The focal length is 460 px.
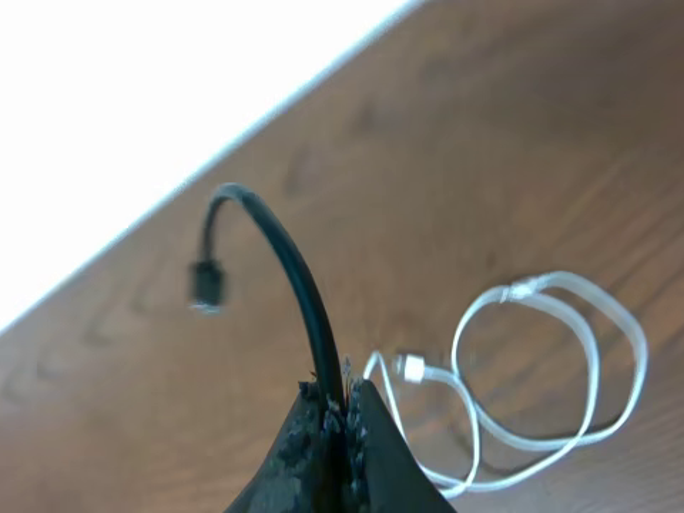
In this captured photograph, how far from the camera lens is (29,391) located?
0.601 meters

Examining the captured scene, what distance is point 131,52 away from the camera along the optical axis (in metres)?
0.366

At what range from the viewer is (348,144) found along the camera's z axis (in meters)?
0.425

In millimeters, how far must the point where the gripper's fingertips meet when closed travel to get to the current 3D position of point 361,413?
17

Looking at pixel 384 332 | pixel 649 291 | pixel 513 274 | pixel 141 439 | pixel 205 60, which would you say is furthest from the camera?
pixel 141 439

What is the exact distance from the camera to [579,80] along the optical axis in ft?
1.103

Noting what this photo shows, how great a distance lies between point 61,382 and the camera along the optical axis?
56.9 centimetres

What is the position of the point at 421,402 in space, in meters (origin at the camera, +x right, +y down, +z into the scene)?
(0.059, 0.109, 0.347)

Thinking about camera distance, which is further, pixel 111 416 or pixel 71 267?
pixel 71 267

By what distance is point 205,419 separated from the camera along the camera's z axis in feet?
1.458

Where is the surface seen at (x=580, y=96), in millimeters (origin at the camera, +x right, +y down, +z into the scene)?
(171, -115, 334)

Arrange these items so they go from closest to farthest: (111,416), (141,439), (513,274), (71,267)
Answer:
(513,274)
(141,439)
(111,416)
(71,267)

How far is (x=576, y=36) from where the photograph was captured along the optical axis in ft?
1.127

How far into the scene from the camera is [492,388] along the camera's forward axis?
1.064 feet

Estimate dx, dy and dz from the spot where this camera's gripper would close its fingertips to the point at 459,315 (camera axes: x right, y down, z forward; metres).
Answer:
(0.090, 0.009, 0.251)

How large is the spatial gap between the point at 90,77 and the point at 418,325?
1.098ft

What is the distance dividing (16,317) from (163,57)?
49.3 centimetres

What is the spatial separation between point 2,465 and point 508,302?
0.677 metres

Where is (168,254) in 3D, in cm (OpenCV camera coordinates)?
(-19.5, -0.2, 51.6)

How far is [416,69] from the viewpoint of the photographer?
1.328ft

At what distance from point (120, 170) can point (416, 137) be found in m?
0.307

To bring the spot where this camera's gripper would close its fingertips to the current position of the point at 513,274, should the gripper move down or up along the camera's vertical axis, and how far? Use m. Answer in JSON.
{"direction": "up", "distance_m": 0.022}

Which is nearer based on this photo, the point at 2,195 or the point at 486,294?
the point at 486,294

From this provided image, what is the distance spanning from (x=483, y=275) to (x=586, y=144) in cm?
11.5

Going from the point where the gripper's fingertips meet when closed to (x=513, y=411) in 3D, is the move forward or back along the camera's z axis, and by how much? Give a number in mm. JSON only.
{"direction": "forward", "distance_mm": 220}

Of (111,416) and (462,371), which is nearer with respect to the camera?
(462,371)

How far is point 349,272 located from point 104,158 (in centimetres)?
27.5
